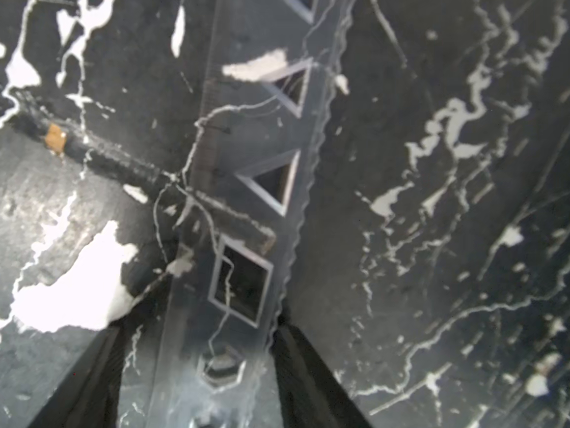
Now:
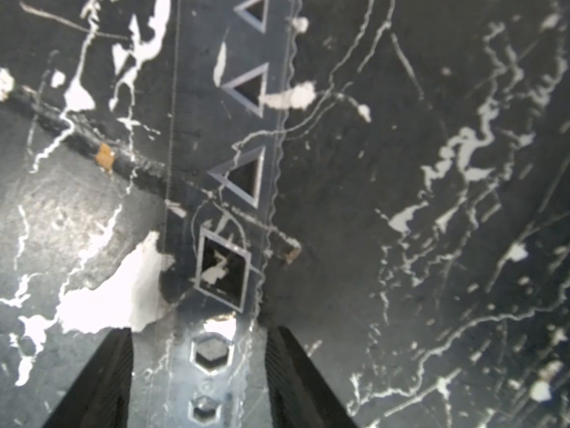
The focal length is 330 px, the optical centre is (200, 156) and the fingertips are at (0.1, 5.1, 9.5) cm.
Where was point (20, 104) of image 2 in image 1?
out of view
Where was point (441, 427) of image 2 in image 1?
[430, 425]
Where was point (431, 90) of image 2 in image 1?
[415, 56]
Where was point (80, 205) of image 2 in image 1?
[30, 193]
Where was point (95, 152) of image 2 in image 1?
[44, 133]
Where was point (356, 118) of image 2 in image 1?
[333, 90]
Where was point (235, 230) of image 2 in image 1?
[201, 217]
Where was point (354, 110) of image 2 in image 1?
[330, 81]
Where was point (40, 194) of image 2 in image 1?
out of view
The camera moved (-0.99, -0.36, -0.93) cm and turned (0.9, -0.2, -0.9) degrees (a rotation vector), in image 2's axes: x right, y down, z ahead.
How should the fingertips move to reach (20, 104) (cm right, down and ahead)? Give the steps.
Same point in image 1: out of view, so can't triangulate
Depth by eye: about 9.2 cm
Right of the camera: about -5.0 cm
Down from the camera: about -1.3 cm
From the fingertips = (right, down, depth) - fingertips = (-5.0, -1.3, 9.2) - (0.1, 5.1, 9.5) = (-5.1, -6.4, -0.3) cm
Between the fingers? no
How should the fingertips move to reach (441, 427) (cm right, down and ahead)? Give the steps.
Same point in image 1: (430, 425)
Lens distortion: small, but non-square pixels can throw off triangulation
Depth by eye: about 11.2 cm
Right of the camera: about 8.2 cm
Down from the camera: about 8.6 cm
From the fingertips = (right, down, depth) - fingertips = (8.2, 8.6, 11.2) - (0.1, 5.1, 9.5) = (8.1, 3.5, 1.7) cm
Between the fingers? no
